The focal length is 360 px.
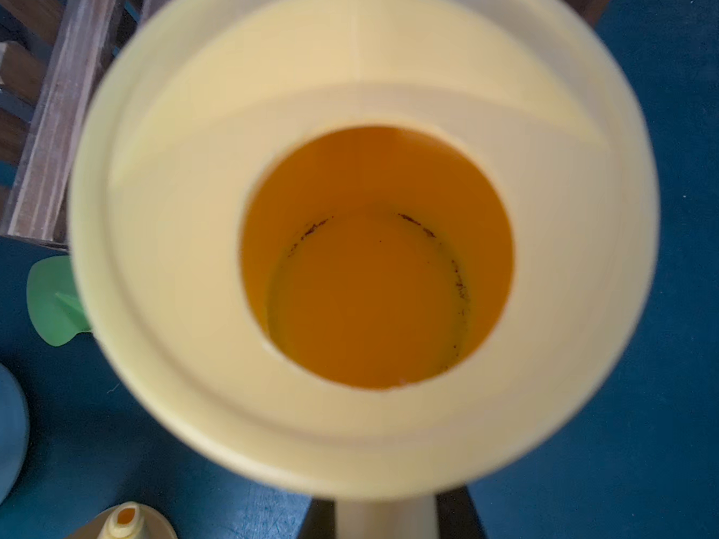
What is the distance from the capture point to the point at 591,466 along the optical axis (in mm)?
293

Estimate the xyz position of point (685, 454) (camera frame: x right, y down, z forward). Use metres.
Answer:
(0.265, 0.141, 0.290)

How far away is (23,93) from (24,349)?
244mm

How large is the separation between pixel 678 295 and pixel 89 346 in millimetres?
530

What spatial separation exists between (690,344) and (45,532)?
56.9 cm

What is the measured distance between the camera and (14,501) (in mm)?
317

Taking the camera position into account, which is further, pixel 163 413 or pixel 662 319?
pixel 662 319

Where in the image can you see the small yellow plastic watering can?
[351,103]

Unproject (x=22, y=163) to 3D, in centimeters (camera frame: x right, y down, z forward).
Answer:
(-18.7, -5.5, 20.2)

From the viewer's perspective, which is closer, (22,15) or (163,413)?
(163,413)

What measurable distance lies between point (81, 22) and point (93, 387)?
10.74 inches

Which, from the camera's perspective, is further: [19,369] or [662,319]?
[19,369]

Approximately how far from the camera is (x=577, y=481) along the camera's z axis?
0.292m

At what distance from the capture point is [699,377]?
0.299m

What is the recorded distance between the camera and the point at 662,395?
11.75 inches

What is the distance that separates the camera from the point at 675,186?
32.9 cm

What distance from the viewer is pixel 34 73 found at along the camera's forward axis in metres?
0.205

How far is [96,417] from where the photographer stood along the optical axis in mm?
324
